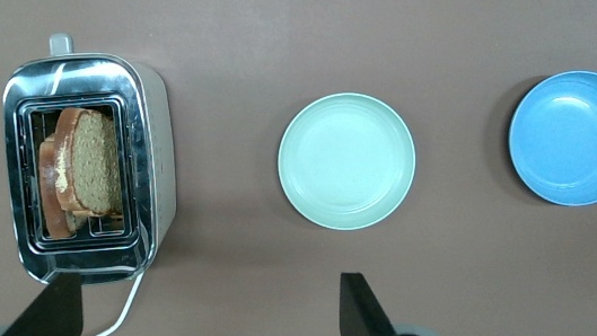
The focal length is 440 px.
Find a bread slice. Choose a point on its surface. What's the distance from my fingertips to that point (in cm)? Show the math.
Where the fingertips would meet: pixel (212, 279), depth: about 16.4 cm
Bread slice: pixel (86, 146), depth: about 43.5 cm
Ahead = object depth - fingertip depth = 43.5 - 16.4 = 27.1 cm
Right of the fingertips: about -14.3 cm
Down from the fingertips: about -3.1 cm
Total distance = sqrt(ahead^2 + right^2 + down^2) = sqrt(27.1^2 + (-14.3)^2 + (-3.1)^2) = 30.8 cm
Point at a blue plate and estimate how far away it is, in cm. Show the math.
Position in the image: (553, 132)
Edges: (552, 77), (552, 202)
Size in pixels = 202 - 77 = 125 px
Real size: about 18.3 cm
Distance from the camera = focal length * real size / size in pixels = 440 * 18.3 / 125 = 64.4 cm
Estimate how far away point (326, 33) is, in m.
0.64
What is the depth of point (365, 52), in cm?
64.4
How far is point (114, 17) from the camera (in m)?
0.64
